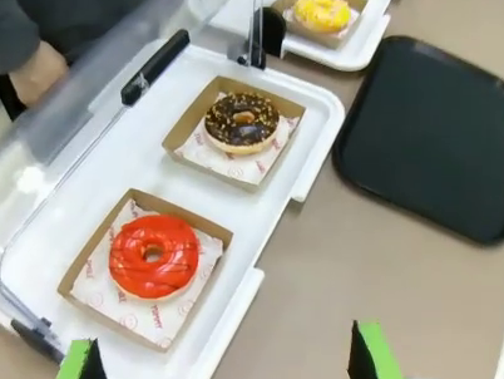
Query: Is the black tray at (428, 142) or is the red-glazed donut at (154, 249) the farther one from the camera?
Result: The black tray, I'd say.
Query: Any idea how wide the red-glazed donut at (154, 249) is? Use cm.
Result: 8.9 centimetres
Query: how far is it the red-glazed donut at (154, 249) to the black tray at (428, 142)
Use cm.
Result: Around 39.7 centimetres.
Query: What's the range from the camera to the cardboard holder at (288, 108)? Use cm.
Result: Its depth is about 57.5 centimetres.
